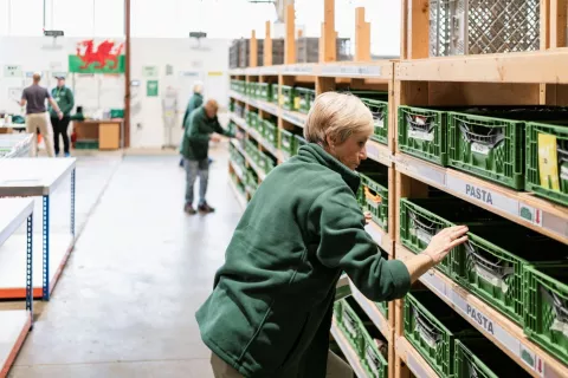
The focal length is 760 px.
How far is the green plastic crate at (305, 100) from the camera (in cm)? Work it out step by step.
Edges: (304, 87), (304, 113)
Real span ~ 20.3 cm
Span in the image = 113 - 87 = 26 px
Distance = focal length * real span / span in the image = 760 * 20.3 / 26 = 593.4 cm
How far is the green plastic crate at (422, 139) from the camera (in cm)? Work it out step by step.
Edges: (423, 107), (423, 159)
Real span ~ 20.1 cm
Span in the image = 159 - 107 = 52 px
Distance = focal length * real span / span in the image = 760 * 20.1 / 52 = 293.8 cm
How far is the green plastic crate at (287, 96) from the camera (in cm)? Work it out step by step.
Edges: (286, 85), (286, 109)
Real span ~ 21.2 cm
Span in the image = 109 - 85 = 24 px
Distance = focal length * real span / span in the image = 760 * 21.2 / 24 = 671.3 cm
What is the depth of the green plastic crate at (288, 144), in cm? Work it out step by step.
Edges: (287, 130), (286, 154)
Real span ~ 20.4 cm
Span in the image = sqrt((287 - 286)**2 + (154 - 130)**2) = 24 px
Distance = focal length * real span / span in the image = 760 * 20.4 / 24 = 646.0 cm
